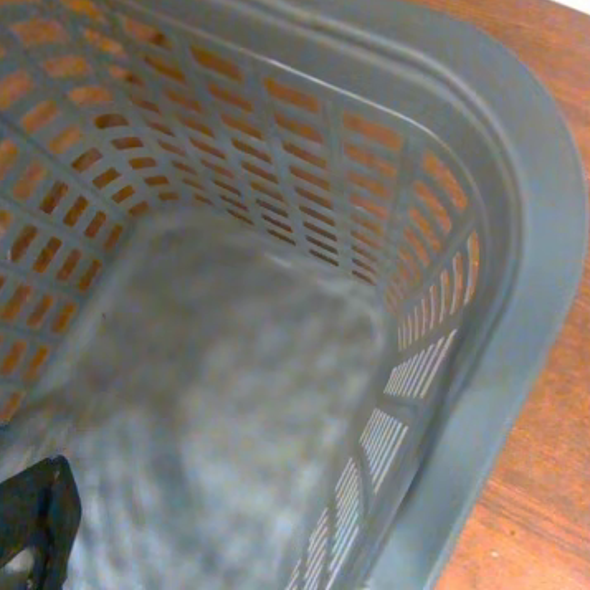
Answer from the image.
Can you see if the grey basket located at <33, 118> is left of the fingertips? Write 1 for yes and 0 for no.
1

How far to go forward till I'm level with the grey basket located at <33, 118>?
24.5 cm

